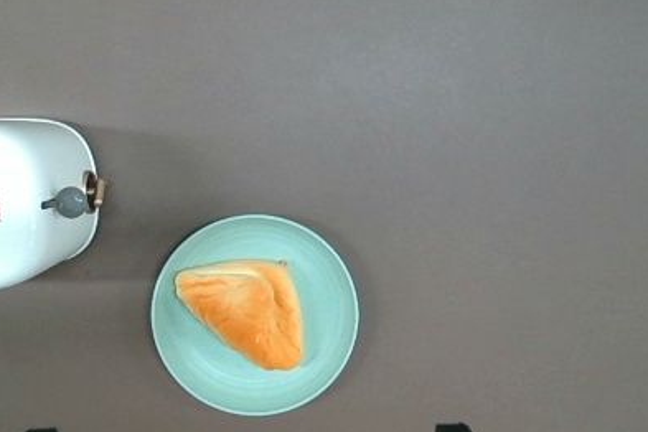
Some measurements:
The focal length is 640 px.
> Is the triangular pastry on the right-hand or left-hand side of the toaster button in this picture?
right
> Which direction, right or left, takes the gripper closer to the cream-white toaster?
left
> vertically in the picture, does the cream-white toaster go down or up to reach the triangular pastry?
down
